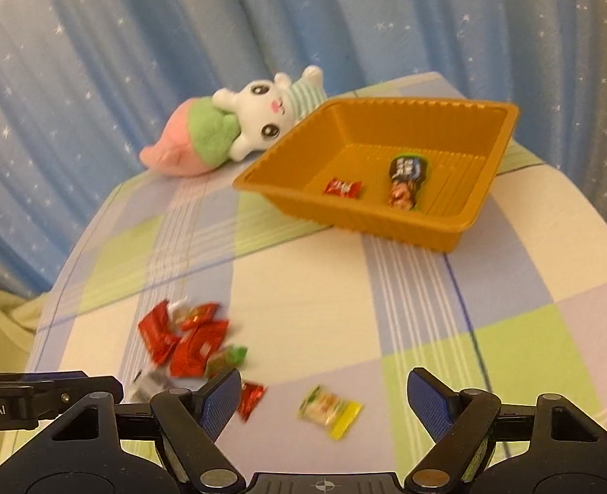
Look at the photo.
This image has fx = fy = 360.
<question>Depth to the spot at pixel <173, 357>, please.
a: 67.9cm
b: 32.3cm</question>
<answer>b</answer>
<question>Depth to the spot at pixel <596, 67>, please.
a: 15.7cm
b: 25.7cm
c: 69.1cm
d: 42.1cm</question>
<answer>c</answer>
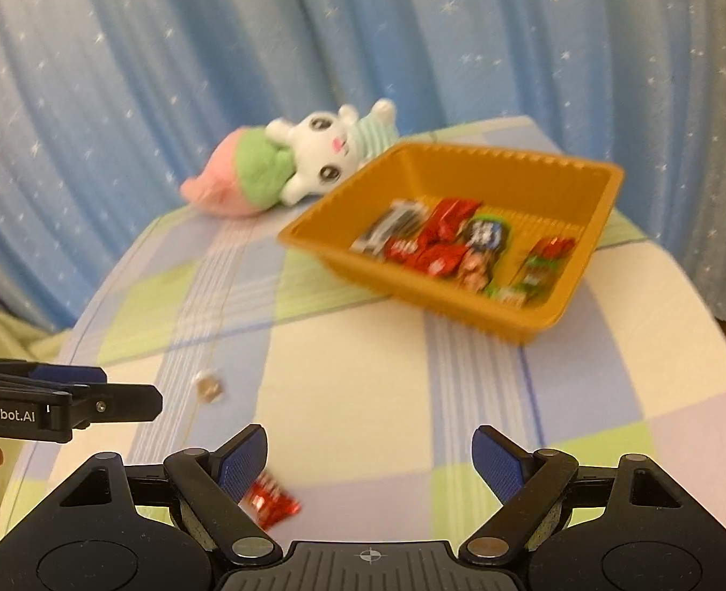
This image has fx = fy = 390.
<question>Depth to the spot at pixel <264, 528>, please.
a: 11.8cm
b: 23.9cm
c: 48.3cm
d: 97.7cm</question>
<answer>b</answer>
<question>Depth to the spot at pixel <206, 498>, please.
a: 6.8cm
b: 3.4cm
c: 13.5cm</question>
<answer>a</answer>
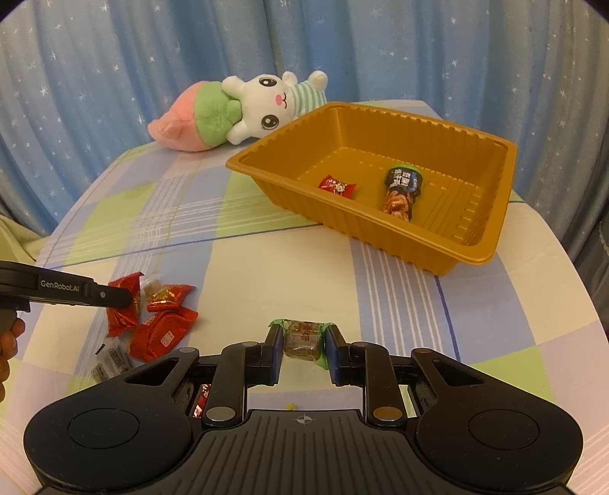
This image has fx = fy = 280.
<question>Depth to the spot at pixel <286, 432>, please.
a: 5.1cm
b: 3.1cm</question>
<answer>a</answer>
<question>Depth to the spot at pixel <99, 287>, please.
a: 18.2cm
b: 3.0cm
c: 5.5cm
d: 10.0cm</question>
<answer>a</answer>
